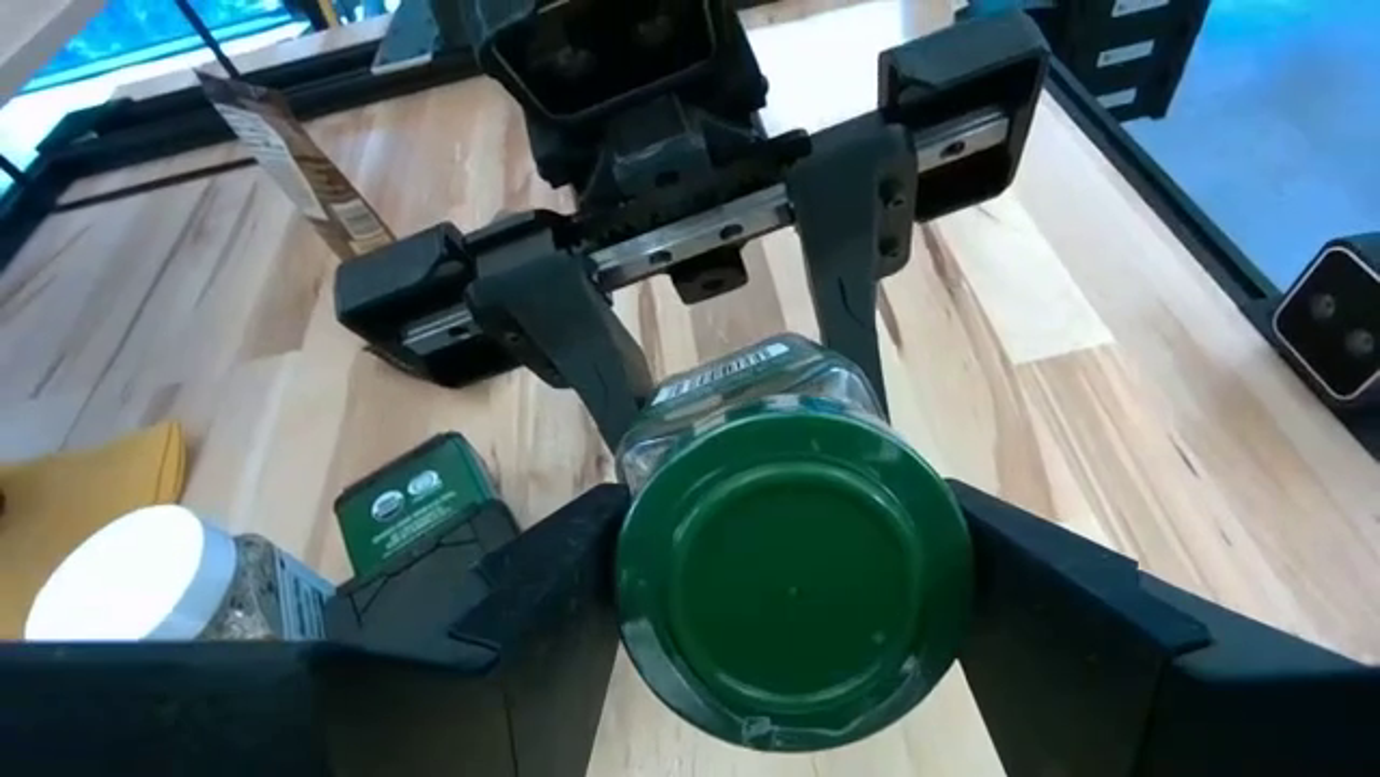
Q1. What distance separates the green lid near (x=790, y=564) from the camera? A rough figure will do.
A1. about 9 cm

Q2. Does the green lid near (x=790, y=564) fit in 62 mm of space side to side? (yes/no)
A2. yes

